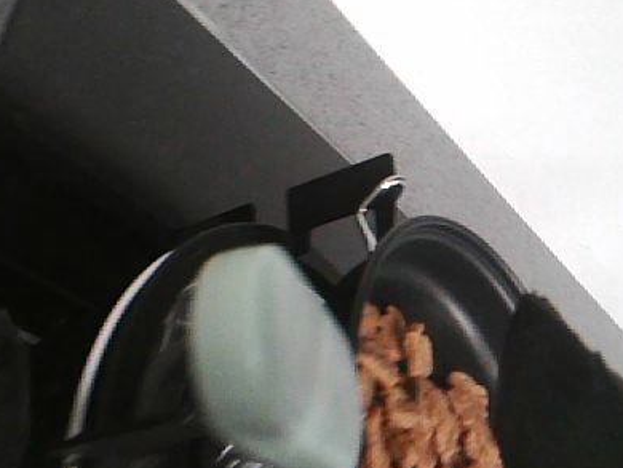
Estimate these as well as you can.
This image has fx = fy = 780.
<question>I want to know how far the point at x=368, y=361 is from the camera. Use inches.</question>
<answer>9.3 inches.</answer>
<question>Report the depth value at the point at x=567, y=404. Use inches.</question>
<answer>3.7 inches.</answer>
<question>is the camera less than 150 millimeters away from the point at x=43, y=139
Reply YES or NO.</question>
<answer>NO.</answer>
